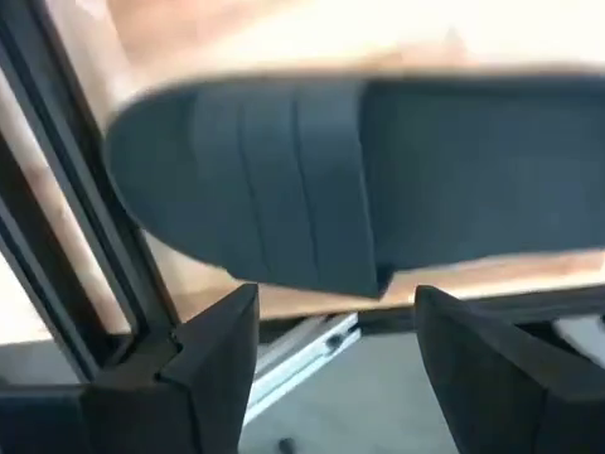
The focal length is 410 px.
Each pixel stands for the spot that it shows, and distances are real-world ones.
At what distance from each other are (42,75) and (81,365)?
0.17 meters

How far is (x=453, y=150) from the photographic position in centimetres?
17.9

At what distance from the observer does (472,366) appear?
78 mm

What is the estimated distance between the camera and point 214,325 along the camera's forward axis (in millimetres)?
79

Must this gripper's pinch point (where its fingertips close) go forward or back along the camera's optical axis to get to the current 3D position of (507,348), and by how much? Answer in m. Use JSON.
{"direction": "back", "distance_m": 0.040}

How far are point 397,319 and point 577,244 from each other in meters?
0.10

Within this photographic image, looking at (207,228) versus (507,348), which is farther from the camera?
(207,228)

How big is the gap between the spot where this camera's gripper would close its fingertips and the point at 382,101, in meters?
0.10

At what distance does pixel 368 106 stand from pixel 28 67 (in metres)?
0.15

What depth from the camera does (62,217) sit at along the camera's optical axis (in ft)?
0.74

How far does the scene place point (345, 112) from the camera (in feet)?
0.49

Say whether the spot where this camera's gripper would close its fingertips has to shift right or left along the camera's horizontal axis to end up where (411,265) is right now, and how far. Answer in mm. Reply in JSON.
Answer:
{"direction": "right", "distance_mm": 44}

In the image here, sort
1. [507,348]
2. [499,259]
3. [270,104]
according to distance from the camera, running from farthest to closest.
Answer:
[499,259], [270,104], [507,348]

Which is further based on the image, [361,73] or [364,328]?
[364,328]

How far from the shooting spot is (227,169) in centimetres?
17.1

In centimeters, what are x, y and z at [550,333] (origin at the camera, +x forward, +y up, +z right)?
(21.9, -5.8, 13.4)

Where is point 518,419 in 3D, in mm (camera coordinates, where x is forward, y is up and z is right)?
(64, -31, 35)

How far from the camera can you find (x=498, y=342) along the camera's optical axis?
72mm

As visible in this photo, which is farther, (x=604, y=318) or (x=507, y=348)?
(x=604, y=318)

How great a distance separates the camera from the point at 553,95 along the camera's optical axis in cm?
16.4

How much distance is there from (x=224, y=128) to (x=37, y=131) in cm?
10.1

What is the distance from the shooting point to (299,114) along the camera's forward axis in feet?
0.51

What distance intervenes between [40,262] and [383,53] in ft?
0.69

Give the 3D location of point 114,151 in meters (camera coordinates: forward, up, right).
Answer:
(0.197, 0.036, -0.091)

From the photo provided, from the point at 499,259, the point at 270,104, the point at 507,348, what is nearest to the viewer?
the point at 507,348

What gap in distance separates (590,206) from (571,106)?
4.5 cm

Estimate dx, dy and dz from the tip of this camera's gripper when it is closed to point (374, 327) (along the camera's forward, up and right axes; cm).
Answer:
(13.0, -3.9, 3.3)
